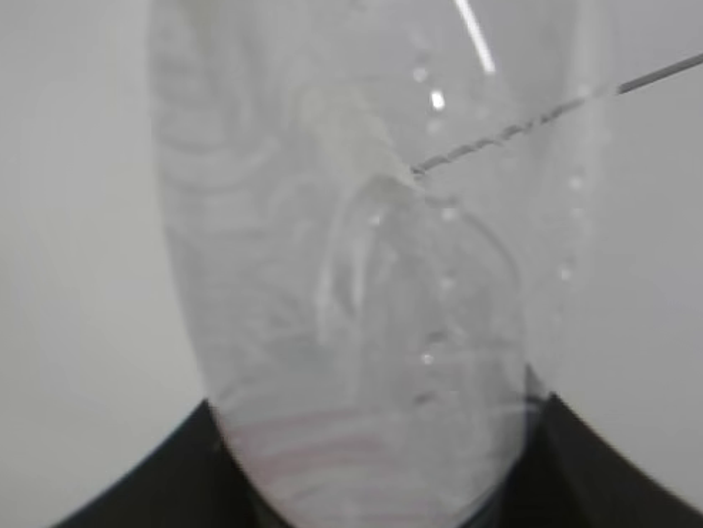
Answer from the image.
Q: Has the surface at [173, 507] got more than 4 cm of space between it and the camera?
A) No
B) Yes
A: B
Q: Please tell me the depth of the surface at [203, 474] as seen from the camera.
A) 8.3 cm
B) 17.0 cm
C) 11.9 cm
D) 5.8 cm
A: A
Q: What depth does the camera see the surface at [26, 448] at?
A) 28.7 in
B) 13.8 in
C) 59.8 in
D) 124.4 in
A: B
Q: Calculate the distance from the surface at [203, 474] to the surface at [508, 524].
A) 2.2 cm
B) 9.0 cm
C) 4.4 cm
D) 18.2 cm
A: C
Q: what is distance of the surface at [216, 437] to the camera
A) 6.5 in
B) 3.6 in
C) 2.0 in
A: B
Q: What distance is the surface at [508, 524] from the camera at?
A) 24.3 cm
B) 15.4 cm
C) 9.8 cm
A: C
